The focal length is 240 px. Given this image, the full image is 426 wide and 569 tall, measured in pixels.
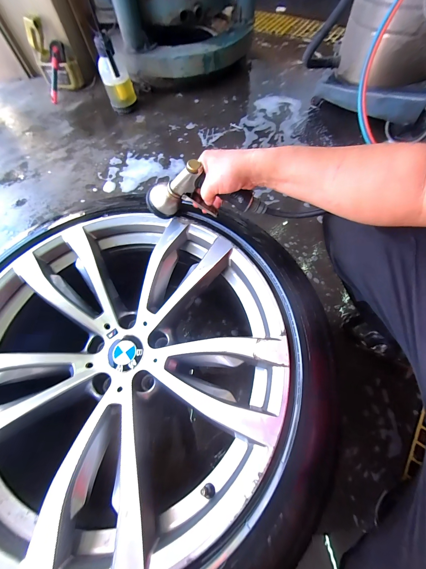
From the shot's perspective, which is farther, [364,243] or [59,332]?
[59,332]

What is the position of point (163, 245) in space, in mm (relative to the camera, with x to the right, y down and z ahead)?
(-96, -76, 465)

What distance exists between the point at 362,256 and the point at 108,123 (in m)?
1.49

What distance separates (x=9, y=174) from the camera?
3.558ft

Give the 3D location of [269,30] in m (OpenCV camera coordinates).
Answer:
(0.424, -1.889, 1.784)

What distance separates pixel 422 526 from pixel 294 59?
2175 mm

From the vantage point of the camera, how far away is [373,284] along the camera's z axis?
39.3 cm

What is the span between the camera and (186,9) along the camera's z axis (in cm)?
108.2

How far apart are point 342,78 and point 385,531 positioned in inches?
59.78

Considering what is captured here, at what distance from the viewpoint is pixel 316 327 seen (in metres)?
0.38

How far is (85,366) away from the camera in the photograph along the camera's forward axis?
16.23 inches

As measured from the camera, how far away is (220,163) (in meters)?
0.36

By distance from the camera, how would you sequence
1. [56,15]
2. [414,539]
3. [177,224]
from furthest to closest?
[56,15], [177,224], [414,539]

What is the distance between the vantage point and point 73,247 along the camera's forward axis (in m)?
0.48

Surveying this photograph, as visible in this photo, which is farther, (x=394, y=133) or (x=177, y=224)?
(x=394, y=133)

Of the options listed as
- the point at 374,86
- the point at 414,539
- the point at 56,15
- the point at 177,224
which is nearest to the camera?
the point at 414,539

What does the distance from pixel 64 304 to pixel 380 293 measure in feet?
1.79

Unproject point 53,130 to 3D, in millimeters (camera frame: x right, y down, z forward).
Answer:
(-814, -788, 1223)

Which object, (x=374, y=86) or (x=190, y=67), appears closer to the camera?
(x=374, y=86)

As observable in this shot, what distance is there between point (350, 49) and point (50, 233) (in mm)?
1448

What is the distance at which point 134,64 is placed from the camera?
1.22m

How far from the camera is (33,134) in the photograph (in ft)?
4.05

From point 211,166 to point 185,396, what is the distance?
345 millimetres
